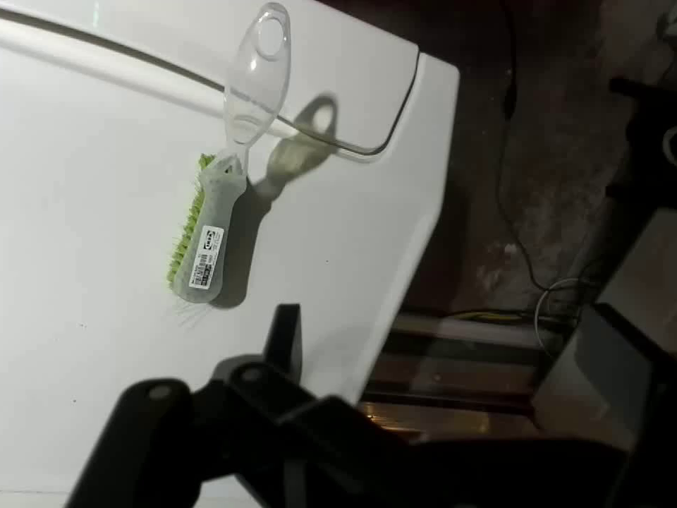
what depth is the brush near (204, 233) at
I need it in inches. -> I'd say 19.1 in.
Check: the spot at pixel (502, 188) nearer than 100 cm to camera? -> no
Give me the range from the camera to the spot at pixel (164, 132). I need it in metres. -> I'd say 0.451 m.
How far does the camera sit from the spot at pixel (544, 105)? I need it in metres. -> Approximately 1.545 m.
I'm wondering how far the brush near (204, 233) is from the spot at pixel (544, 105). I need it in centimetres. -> roughly 136.2 cm
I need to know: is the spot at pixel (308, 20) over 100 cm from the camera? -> no
